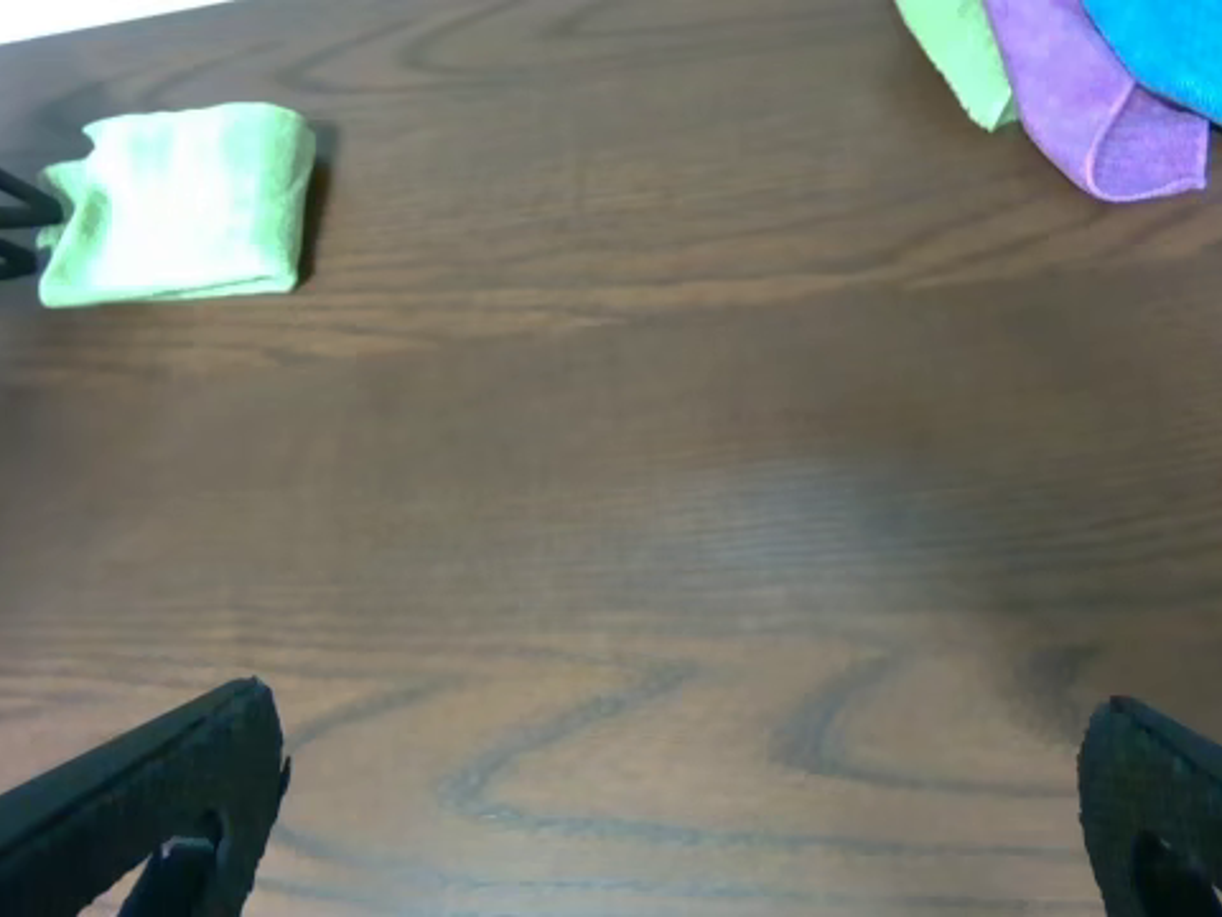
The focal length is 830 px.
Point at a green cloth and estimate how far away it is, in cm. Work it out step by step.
Pixel: (182, 194)
Edge pixels: (67, 210), (303, 195)
Span in the image = sqrt((303 - 67)^2 + (210 - 195)^2) = 236 px
Real span: about 14.0 cm
Depth = focal length * real span / span in the image = 830 * 14.0 / 236 = 49.2 cm
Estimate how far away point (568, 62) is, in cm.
52.8
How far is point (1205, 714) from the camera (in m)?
0.303
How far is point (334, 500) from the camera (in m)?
0.410
